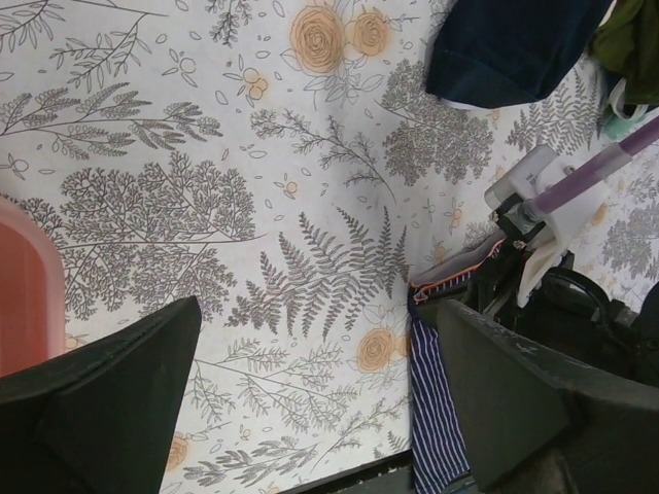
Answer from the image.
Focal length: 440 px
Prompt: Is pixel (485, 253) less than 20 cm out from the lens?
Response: no

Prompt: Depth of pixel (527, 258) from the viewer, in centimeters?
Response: 24.1

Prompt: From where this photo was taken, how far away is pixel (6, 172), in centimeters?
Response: 20.5

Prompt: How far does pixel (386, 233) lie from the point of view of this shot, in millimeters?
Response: 343

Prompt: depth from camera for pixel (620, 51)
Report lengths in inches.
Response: 16.4

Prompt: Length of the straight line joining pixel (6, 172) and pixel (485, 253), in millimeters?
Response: 362

